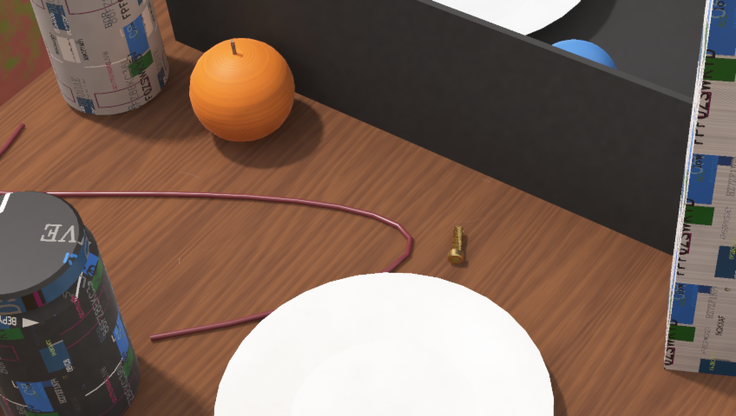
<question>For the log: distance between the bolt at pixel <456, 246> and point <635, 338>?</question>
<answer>About 116 millimetres</answer>
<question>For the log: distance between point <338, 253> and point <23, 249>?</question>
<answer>About 211 millimetres</answer>
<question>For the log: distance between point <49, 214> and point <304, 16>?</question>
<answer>About 241 millimetres</answer>
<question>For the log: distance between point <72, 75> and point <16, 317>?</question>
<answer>About 264 millimetres</answer>
